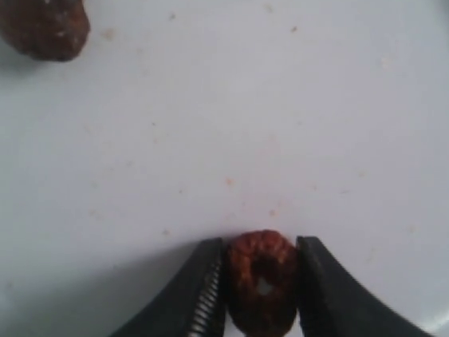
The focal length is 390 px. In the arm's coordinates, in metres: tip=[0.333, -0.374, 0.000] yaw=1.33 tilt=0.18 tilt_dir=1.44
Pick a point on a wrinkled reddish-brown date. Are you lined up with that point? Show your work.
Wrinkled reddish-brown date: at (261, 258)
Spot straight below the gripper: (259, 267)
Offset right in the image ≈ -0.002 m
Offset up in the image ≈ 0.010 m
Image right, in the arm's axes = (cos(yaw), sin(yaw)) = (cos(1.33), sin(1.33)) = (0.238, 0.971)
Image up, in the arm's axes = (-sin(yaw), cos(yaw)) = (-0.971, 0.238)
Move = offset right × image right + offset up × image up = -0.002 × (0.238, 0.971) + 0.010 × (-0.971, 0.238) = (-0.010, 0.000) m
Goal = tip + move = (0.333, -0.374) + (-0.010, 0.000) = (0.323, -0.374) m
Length of the move = √((-0.010)² + 0.000²) = 0.010 m
Lined up (within 0.02 m)? 0.010 < 0.02, so yes
